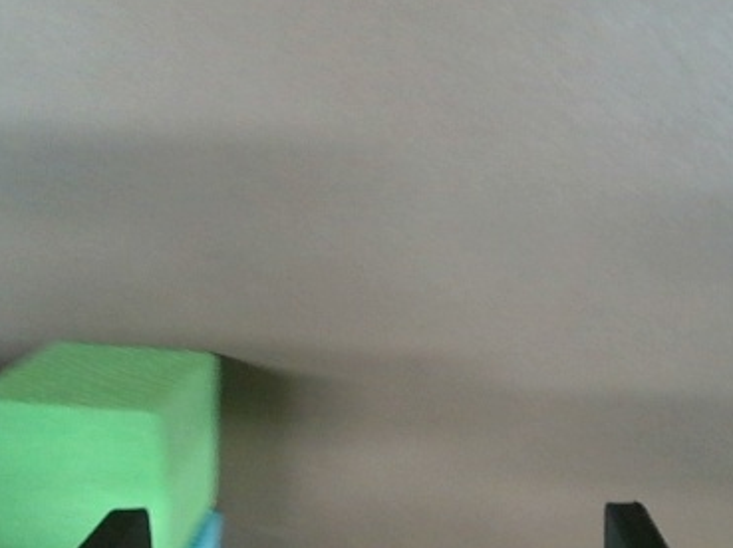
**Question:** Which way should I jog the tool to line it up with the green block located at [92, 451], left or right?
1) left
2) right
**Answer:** 1

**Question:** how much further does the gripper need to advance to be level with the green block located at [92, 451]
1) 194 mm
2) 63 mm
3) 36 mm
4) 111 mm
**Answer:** 2

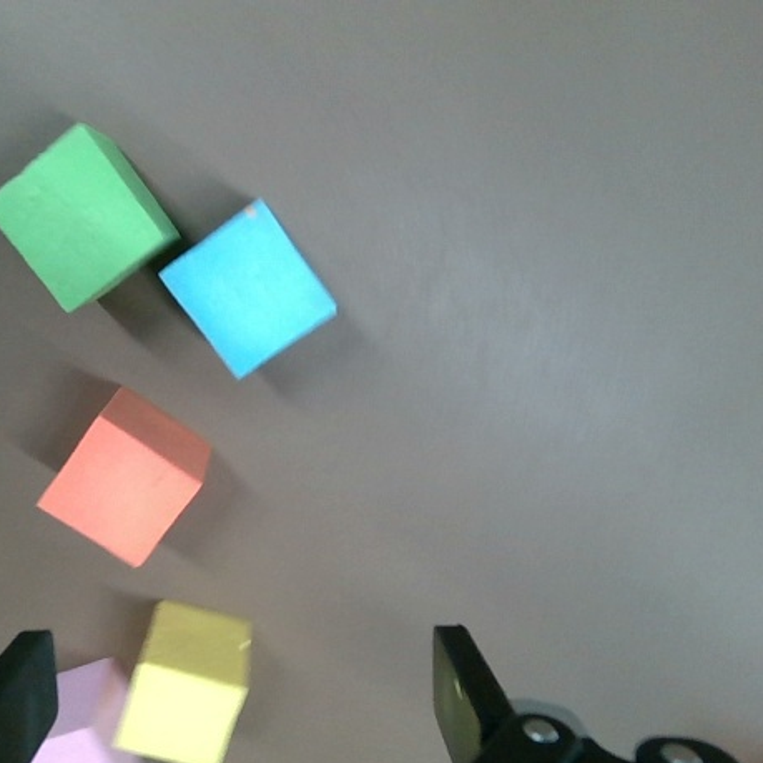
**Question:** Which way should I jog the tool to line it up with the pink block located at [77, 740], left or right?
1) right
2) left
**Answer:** 2

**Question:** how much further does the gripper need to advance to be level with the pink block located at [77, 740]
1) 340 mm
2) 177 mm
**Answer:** 2

